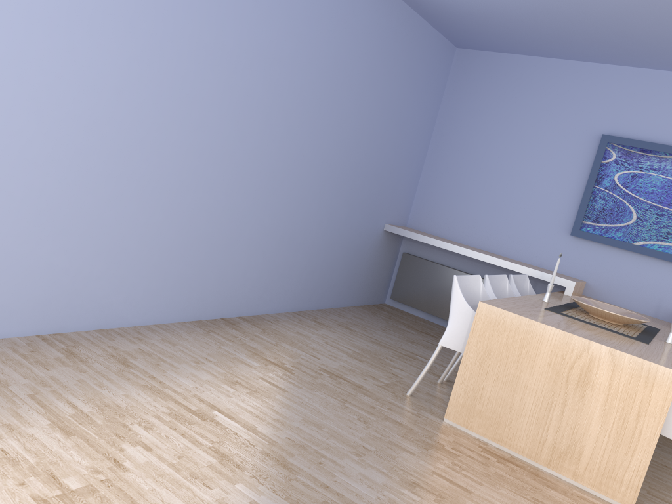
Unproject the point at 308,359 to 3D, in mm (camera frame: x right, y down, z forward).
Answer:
(-175, 690, 3744)

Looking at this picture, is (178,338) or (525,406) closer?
(525,406)

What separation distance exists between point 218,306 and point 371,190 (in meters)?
1.91

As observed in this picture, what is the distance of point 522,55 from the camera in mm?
5453

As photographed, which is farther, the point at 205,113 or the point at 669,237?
the point at 669,237

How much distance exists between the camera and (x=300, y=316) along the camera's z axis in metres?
4.73

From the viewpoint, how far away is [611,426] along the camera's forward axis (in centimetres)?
283

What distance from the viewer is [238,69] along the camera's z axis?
141 inches

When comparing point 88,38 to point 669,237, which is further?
point 669,237

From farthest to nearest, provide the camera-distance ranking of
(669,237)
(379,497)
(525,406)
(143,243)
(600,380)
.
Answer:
1. (669,237)
2. (143,243)
3. (525,406)
4. (600,380)
5. (379,497)

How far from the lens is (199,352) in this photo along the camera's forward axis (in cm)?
337

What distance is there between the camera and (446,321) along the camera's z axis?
5.78 meters

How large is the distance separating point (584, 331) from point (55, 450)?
8.47 ft

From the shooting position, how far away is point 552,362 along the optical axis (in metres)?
2.99

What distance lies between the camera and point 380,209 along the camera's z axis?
5.50 meters

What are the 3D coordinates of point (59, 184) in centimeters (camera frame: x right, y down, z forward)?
(-136, -33, 286)

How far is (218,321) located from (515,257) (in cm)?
289

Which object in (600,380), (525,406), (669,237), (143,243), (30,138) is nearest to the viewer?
(30,138)

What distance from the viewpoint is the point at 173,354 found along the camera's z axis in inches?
127

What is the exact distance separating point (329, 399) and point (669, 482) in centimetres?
198

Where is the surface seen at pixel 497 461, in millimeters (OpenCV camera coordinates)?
(816, 1062, 2948)

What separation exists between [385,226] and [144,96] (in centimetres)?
303

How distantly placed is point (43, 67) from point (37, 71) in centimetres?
4
